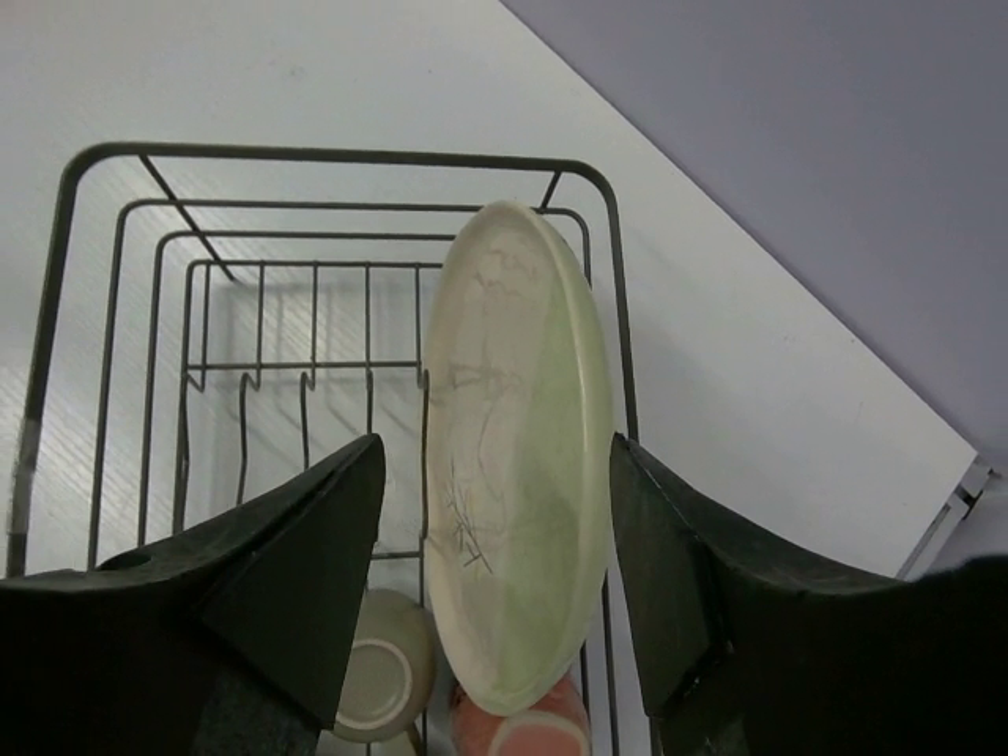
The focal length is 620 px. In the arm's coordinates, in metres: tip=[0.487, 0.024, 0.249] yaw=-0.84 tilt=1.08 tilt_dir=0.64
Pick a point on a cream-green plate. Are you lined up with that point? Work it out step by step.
Cream-green plate: pixel (520, 424)
Spot straight below the gripper: (449, 478)
Error right in the image ≈ 0.020 m
Error up in the image ≈ 0.017 m
Image right, in the arm's axes = (cos(yaw), sin(yaw)) = (cos(-0.84), sin(-0.84)) = (0.667, -0.745)
Image up, in the arm's axes = (-sin(yaw), cos(yaw)) = (0.745, 0.667)
Move = error right × image right + error up × image up = 0.020 × (0.667, -0.745) + 0.017 × (0.745, 0.667) = (0.026, -0.004) m
Goal = tip + move = (0.487, 0.024) + (0.026, -0.004) = (0.513, 0.020) m
Length of the move = √(0.026² + (-0.004)²) = 0.026 m
Lined up (within 0.02 m)? 0.026 ≥ 0.02, so no
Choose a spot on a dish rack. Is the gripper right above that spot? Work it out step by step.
Dish rack: pixel (243, 337)
Spot straight below the gripper: (449, 478)
Error right in the image ≈ -0.127 m
Error up in the image ≈ 0.083 m
Image right, in the arm's axes = (cos(yaw), sin(yaw)) = (cos(-0.84), sin(-0.84)) = (0.667, -0.745)
Image up, in the arm's axes = (-sin(yaw), cos(yaw)) = (0.745, 0.667)
Move = error right × image right + error up × image up = -0.127 × (0.667, -0.745) + 0.083 × (0.745, 0.667) = (-0.023, 0.150) m
Goal = tip + move = (0.487, 0.024) + (-0.023, 0.150) = (0.464, 0.174) m
Length of the move = √((-0.023)² + 0.150²) = 0.152 m
Lined up (within 0.02 m)? 0.152 ≥ 0.02, so no
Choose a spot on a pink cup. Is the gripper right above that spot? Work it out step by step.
Pink cup: pixel (552, 728)
Spot straight below the gripper: (449, 478)
Error right in the image ≈ 0.041 m
Error up in the image ≈ -0.106 m
Image right, in the arm's axes = (cos(yaw), sin(yaw)) = (cos(-0.84), sin(-0.84)) = (0.667, -0.745)
Image up, in the arm's axes = (-sin(yaw), cos(yaw)) = (0.745, 0.667)
Move = error right × image right + error up × image up = 0.041 × (0.667, -0.745) + (-0.106) × (0.745, 0.667) = (-0.052, -0.101) m
Goal = tip + move = (0.487, 0.024) + (-0.052, -0.101) = (0.435, -0.077) m
Length of the move = √((-0.052)² + (-0.101)²) = 0.114 m
Lined up (within 0.02 m)? 0.114 ≥ 0.02, so no
